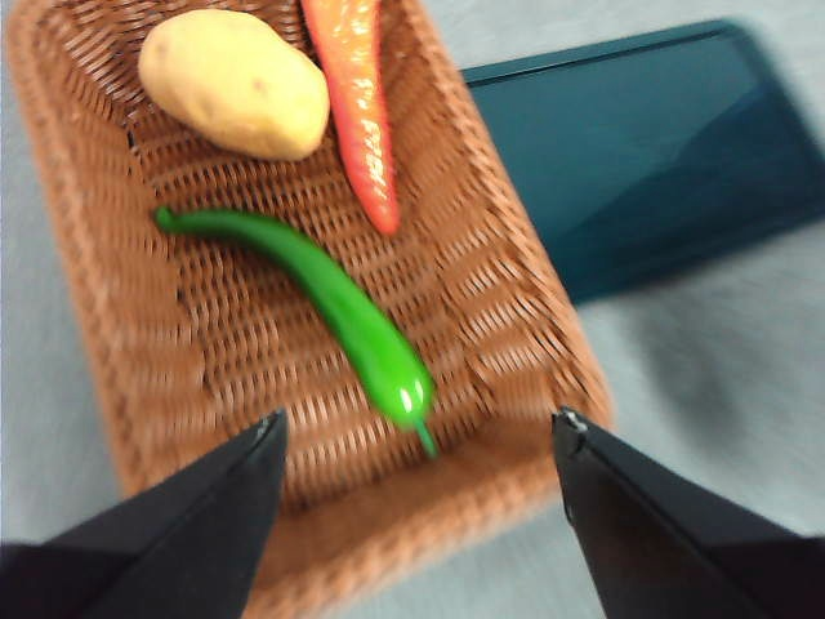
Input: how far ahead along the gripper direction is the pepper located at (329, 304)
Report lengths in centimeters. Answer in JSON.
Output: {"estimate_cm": 15}
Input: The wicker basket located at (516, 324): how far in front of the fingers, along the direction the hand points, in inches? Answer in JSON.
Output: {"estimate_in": 6}
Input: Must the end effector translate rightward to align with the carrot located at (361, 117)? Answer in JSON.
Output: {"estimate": false}
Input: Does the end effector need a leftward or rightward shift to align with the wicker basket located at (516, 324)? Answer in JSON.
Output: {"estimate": "right"}
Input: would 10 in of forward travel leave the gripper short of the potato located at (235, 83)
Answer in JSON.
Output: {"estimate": false}
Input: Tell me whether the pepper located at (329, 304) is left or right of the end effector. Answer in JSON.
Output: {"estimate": "left"}
